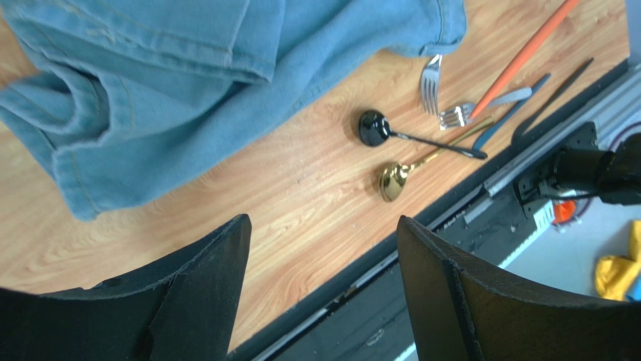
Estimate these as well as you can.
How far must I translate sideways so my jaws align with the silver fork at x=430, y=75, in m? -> 0.12 m right.
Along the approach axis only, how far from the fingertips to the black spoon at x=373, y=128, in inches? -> About 7 in.
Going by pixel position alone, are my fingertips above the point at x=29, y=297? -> Yes.
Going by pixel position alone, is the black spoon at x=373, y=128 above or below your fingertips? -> Above.
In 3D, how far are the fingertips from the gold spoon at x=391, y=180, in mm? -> About 215 mm.
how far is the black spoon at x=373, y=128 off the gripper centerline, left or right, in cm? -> 5 cm right.
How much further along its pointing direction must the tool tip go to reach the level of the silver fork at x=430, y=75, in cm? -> About 26 cm.
